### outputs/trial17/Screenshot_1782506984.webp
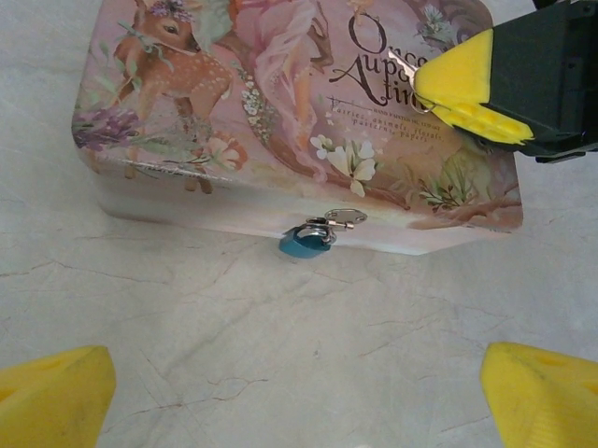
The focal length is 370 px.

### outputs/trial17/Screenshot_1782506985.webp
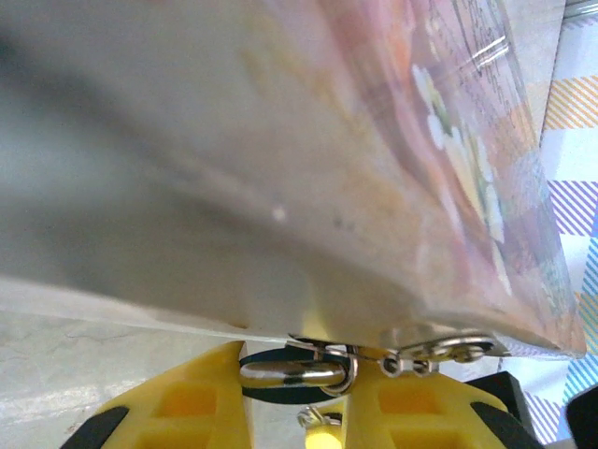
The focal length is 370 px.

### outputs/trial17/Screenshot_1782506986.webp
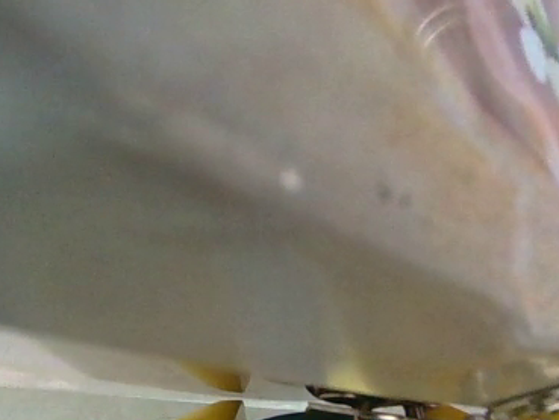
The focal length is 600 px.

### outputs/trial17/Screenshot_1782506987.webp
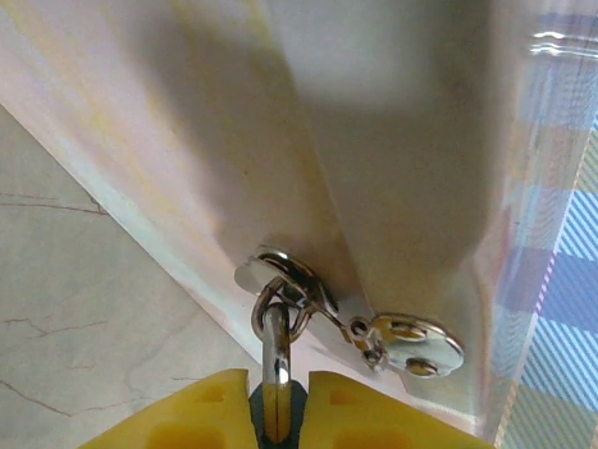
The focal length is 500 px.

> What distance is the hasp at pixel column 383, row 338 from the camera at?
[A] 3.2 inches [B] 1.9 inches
[A] 3.2 inches
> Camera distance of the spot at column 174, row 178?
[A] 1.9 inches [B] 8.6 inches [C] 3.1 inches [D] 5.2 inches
[C] 3.1 inches
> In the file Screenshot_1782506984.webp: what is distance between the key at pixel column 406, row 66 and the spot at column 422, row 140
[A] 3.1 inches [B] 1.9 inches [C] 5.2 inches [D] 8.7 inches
[B] 1.9 inches
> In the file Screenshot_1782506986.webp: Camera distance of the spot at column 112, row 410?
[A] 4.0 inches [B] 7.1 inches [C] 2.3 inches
[B] 7.1 inches
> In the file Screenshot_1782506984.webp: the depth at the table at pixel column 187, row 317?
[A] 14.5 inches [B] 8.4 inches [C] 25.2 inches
[B] 8.4 inches
